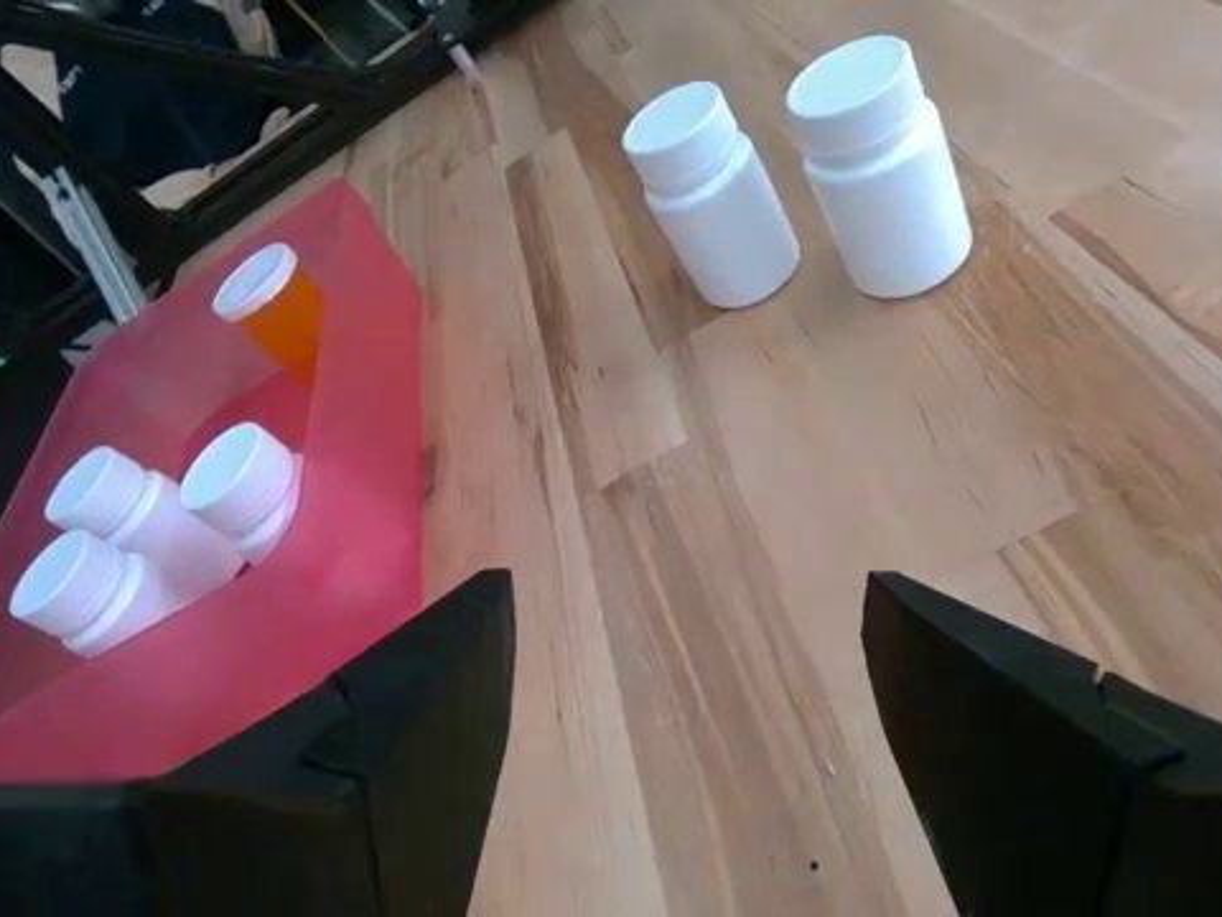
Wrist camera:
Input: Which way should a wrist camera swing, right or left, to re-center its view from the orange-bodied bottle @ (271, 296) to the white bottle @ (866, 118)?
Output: right
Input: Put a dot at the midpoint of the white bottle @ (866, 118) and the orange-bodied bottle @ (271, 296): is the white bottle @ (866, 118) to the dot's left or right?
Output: right
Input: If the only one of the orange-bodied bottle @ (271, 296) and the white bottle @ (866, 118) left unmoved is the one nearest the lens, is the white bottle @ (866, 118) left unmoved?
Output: yes
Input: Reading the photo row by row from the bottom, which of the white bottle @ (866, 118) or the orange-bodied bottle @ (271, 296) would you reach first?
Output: the orange-bodied bottle
